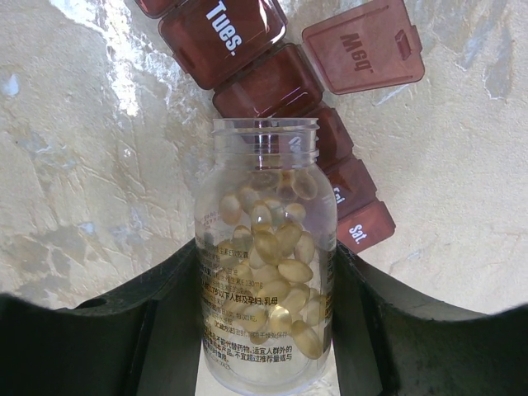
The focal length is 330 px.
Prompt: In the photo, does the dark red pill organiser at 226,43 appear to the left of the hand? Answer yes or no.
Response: Yes

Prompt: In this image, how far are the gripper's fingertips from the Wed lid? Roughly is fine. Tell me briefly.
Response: 0.09 meters in a straight line.

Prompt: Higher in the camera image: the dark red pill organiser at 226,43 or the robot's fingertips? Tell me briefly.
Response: In the camera image, the dark red pill organiser at 226,43 appears higher than the robot's fingertips.

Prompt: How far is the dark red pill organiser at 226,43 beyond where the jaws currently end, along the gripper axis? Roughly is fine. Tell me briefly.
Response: Around 0.03 meters to go.

